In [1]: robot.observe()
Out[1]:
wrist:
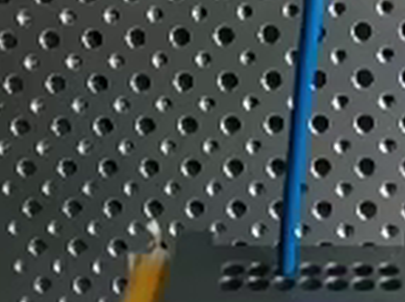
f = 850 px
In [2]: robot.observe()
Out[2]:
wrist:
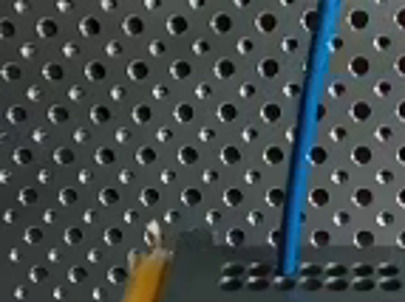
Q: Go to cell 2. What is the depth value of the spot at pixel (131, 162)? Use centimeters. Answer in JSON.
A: {"answer_cm": 40.1}
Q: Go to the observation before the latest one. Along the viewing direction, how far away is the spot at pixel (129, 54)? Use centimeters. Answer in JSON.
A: {"answer_cm": 38.5}
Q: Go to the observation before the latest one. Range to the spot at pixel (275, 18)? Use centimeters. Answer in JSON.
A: {"answer_cm": 36.4}
